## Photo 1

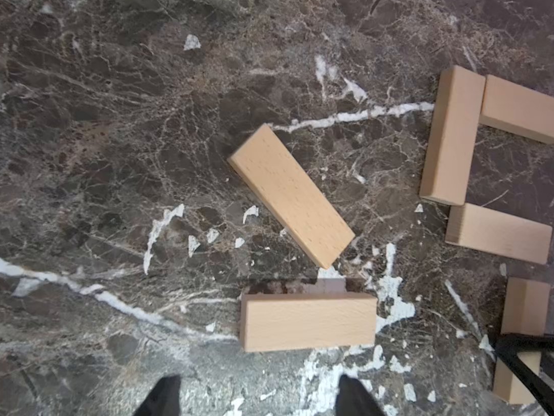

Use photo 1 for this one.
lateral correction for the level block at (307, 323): Right: 0.029 m
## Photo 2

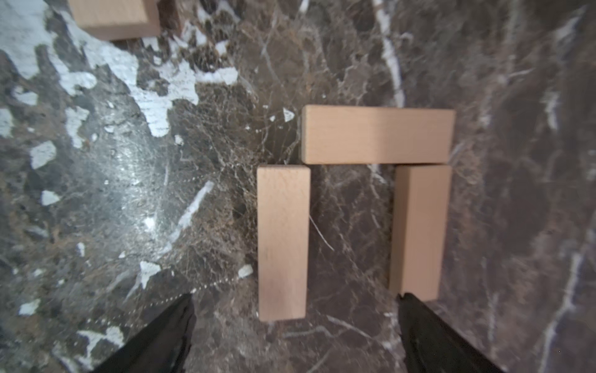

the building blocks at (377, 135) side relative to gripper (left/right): Right
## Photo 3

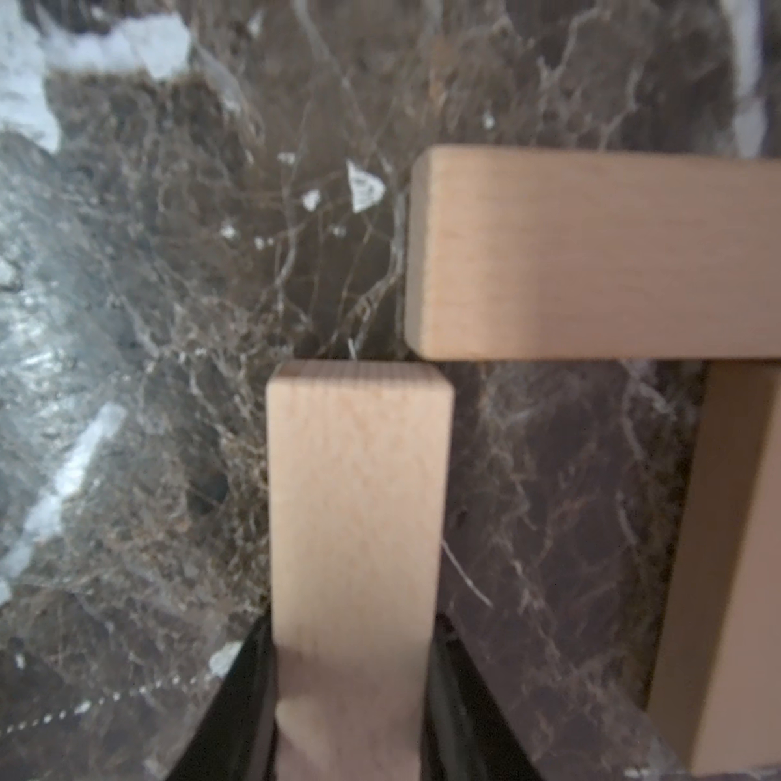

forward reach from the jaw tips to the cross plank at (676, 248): 0.008 m
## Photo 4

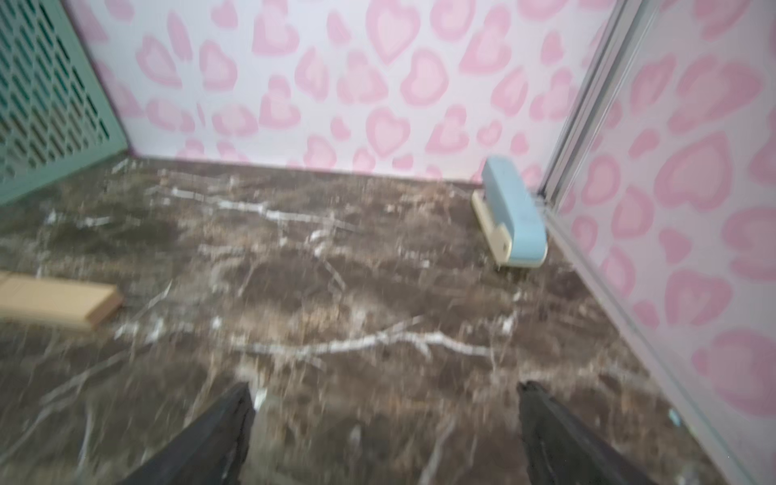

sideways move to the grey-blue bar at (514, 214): Right: 0.132 m
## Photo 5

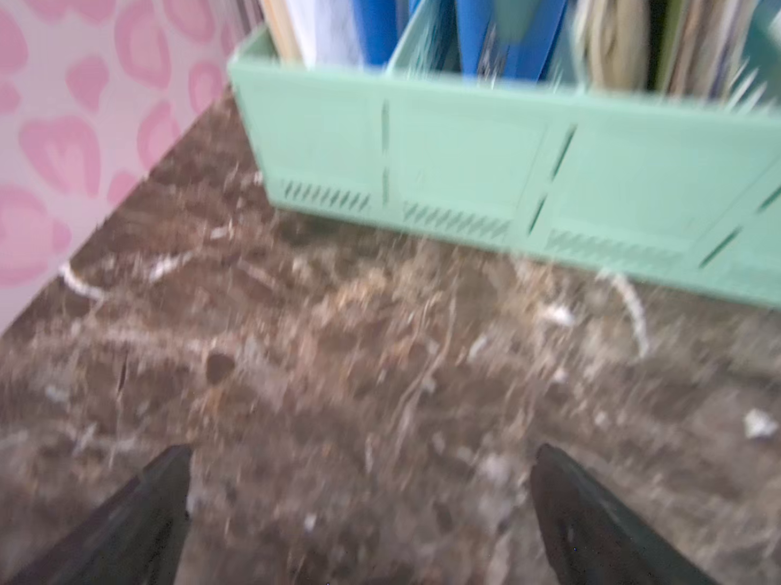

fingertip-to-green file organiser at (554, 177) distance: 0.148 m
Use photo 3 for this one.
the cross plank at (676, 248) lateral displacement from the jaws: Right: 0.050 m
